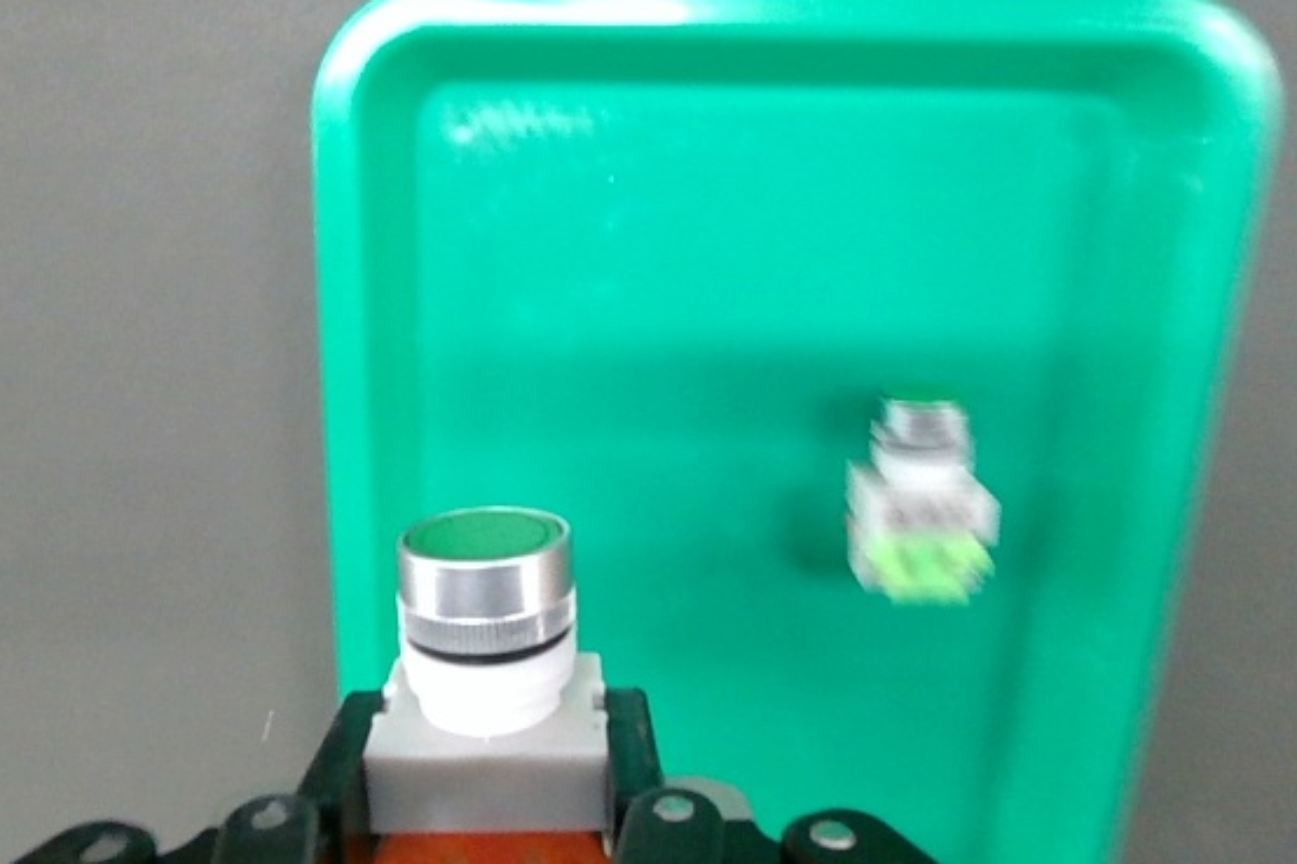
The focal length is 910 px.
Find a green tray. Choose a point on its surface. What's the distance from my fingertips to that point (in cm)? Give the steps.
Where the fingertips would meet: at (498, 781), depth ≈ 16.4 cm
Green tray: at (644, 228), depth ≈ 28.7 cm
Forward = object depth - fingertip depth = 28.7 - 16.4 = 12.3 cm
Right of the fingertips ≈ 3.9 cm
Down from the fingertips ≈ -12.9 cm
Straight-line distance = sqrt(forward^2 + right^2 + down^2) = sqrt(12.3^2 + 3.9^2 + (-12.9)^2) = 18.2 cm
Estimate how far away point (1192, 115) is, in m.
0.244
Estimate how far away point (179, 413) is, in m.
0.318
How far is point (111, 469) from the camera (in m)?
0.327
